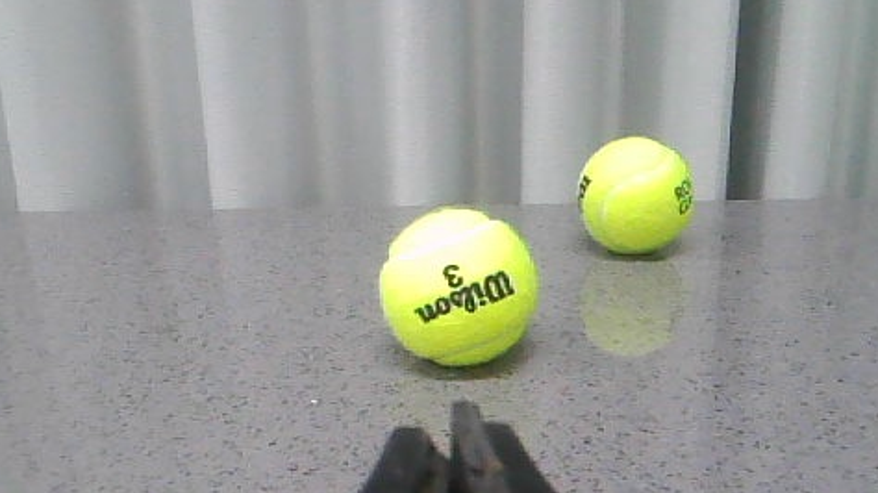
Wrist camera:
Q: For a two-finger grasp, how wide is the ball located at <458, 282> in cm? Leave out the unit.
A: 6.4
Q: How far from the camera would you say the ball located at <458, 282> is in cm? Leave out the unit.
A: 35.8
